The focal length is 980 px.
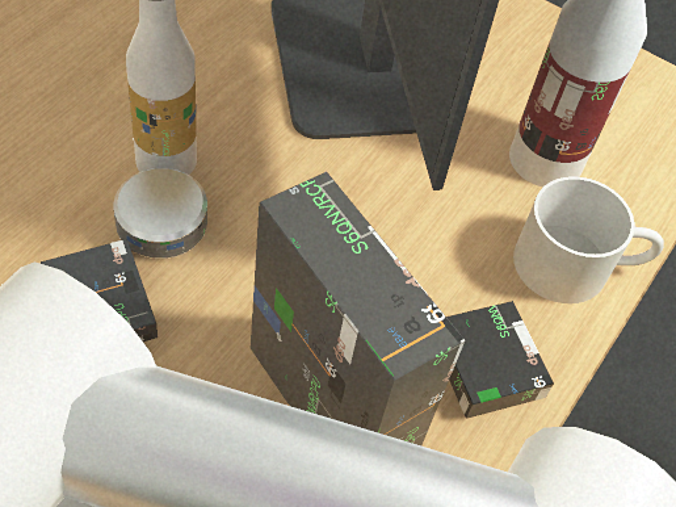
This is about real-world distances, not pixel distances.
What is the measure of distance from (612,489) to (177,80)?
0.50 meters

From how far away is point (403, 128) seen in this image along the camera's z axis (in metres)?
1.01

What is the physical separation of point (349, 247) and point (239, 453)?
0.20 m

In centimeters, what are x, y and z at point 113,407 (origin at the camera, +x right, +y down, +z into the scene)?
(-11.6, 8.0, 50.6)

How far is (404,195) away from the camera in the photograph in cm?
96.8

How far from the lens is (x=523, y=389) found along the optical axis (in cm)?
82.6

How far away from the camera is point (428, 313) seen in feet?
2.11

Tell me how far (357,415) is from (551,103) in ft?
1.24

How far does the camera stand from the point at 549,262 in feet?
2.88

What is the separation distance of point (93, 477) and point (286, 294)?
0.24 metres

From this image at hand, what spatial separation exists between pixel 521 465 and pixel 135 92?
0.48m

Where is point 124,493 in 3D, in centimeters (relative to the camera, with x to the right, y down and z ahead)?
(-11.0, 12.3, 50.7)

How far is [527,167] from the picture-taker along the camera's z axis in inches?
38.68

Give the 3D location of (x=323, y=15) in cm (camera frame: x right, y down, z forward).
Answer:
(-1.6, -26.6, 109.1)

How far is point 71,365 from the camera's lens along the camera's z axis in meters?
0.50

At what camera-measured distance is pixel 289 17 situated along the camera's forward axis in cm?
108.3

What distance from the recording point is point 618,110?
1064 millimetres
